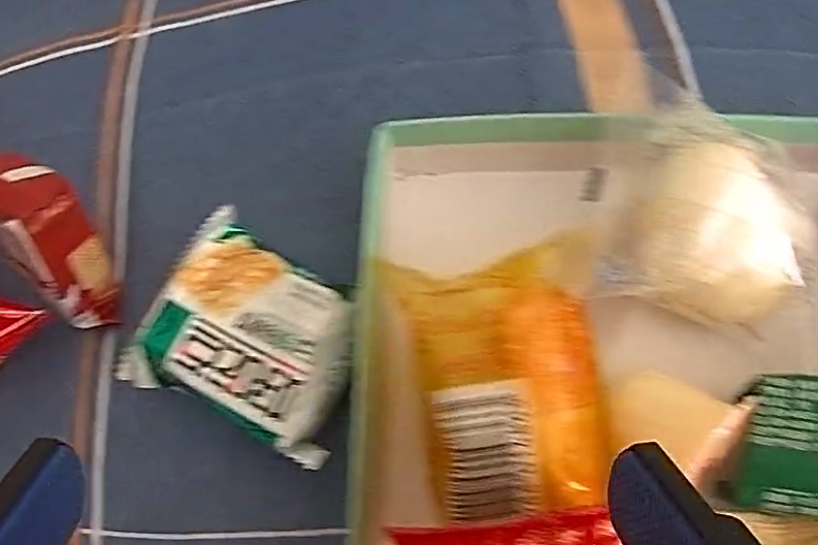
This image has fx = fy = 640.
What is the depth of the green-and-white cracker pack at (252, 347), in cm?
20.0
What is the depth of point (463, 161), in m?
0.218
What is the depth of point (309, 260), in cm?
22.5
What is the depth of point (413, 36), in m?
0.253
